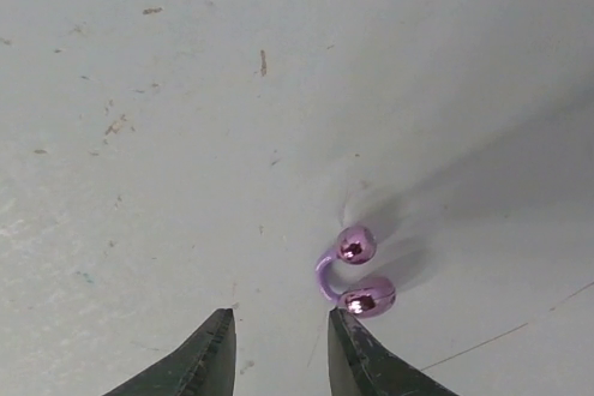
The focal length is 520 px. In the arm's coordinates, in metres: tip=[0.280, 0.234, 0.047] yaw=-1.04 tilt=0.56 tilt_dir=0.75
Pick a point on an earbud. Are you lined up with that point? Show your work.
Earbud: pixel (369, 298)
Going straight down, the gripper lands at: (294, 275)
Offset right in the picture: about 0.026 m
Offset up in the picture: about -0.006 m
Picture right, in the arm's axes = (cos(yaw), sin(yaw)) = (cos(-1.04), sin(-1.04)) = (0.506, -0.862)
Picture up, in the arm's axes = (-sin(yaw), cos(yaw)) = (0.862, 0.506)
Move = offset right * picture right + offset up * picture up = 0.026 * (0.506, -0.862) + (-0.006) * (0.862, 0.506) = (0.008, -0.025) m
Target = tip + move = (0.280, 0.234) + (0.008, -0.025) = (0.288, 0.209) m
Length of the move = sqrt(0.008^2 + (-0.025)^2) = 0.026 m
Lined up (within 0.02 m)? 0.026 >= 0.02, so no
